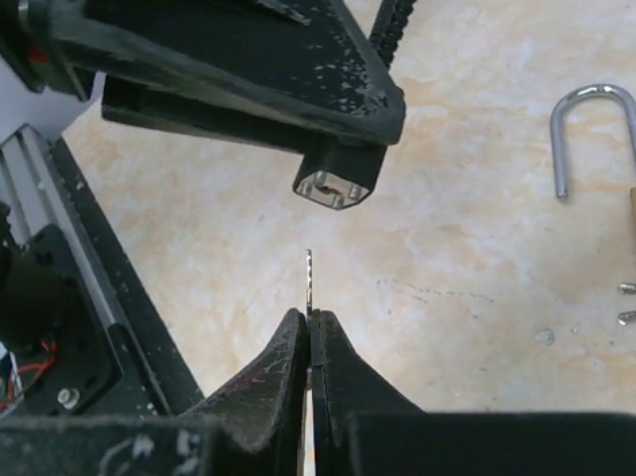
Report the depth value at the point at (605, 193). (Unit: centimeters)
approx. 28.0 centimeters
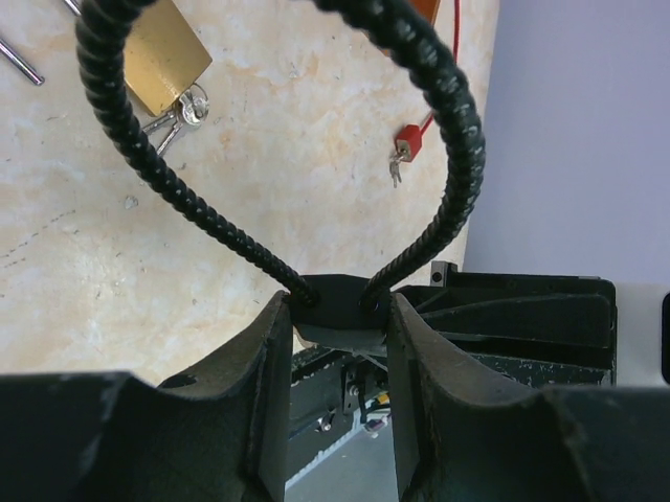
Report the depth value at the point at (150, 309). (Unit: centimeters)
approx. 28.3 centimeters
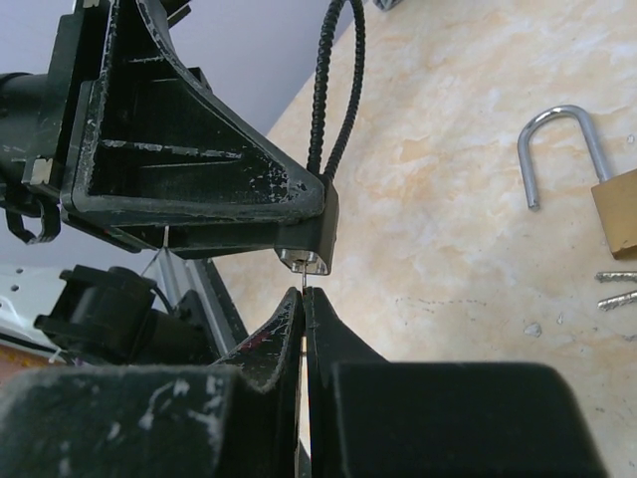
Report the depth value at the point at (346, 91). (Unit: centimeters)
approx. 51.3 centimeters
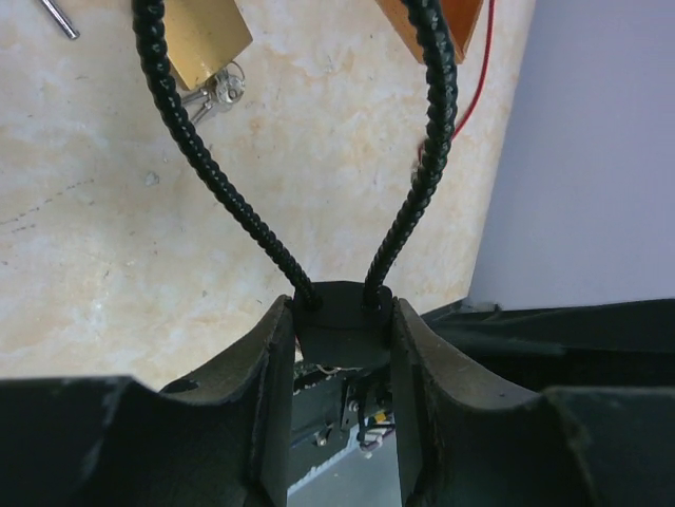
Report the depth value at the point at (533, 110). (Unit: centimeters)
approx. 68.9 centimeters
